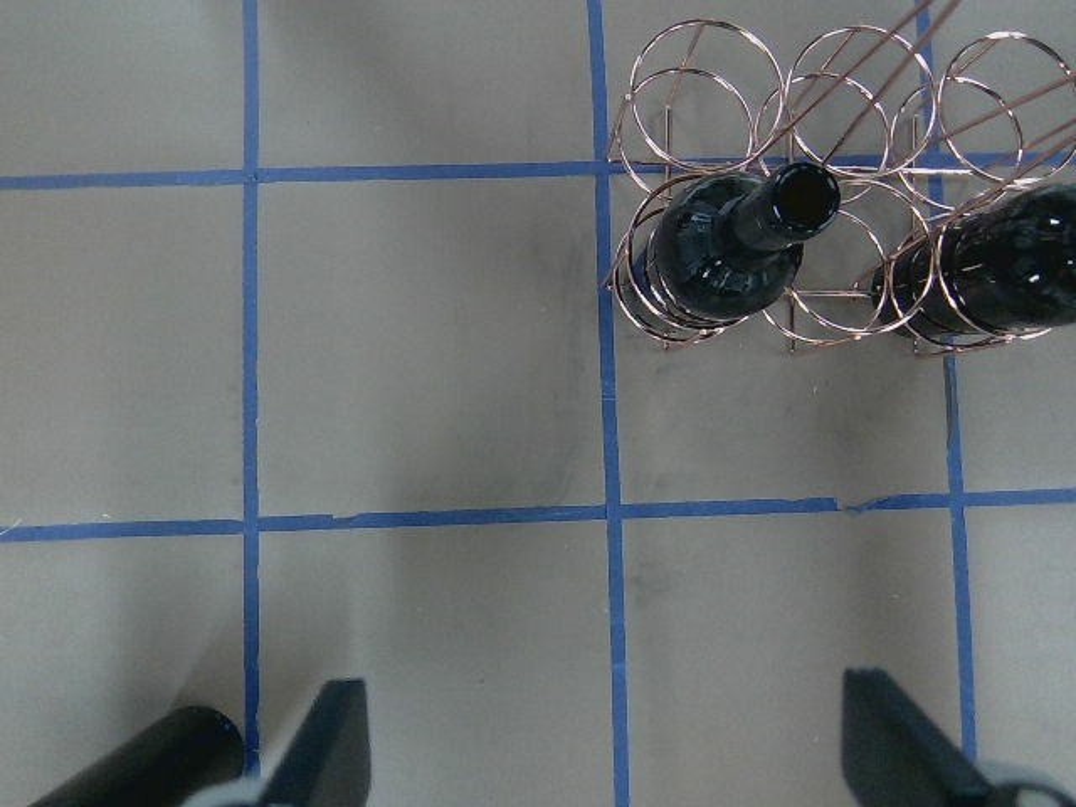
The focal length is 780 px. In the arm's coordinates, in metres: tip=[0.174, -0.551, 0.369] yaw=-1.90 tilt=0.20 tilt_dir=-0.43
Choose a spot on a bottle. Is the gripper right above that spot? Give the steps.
Bottle: at (727, 244)
Spot straight below the gripper: (551, 548)
Error right in the image ≈ 0.075 m
Error up in the image ≈ 0.148 m
Image right, in the arm's axes = (cos(yaw), sin(yaw)) = (cos(-1.90), sin(-1.90)) = (-0.323, -0.946)
Image up, in the arm's axes = (-sin(yaw), cos(yaw)) = (0.946, -0.323)
Move = error right * image right + error up * image up = 0.075 * (-0.323, -0.946) + 0.148 * (0.946, -0.323) = (0.116, -0.119) m
Goal = tip + move = (0.174, -0.551) + (0.116, -0.119) = (0.290, -0.670) m
Distance to move = sqrt(0.116^2 + (-0.119)^2) = 0.166 m
Lined up (within 0.02 m)? 0.166 >= 0.02, so no
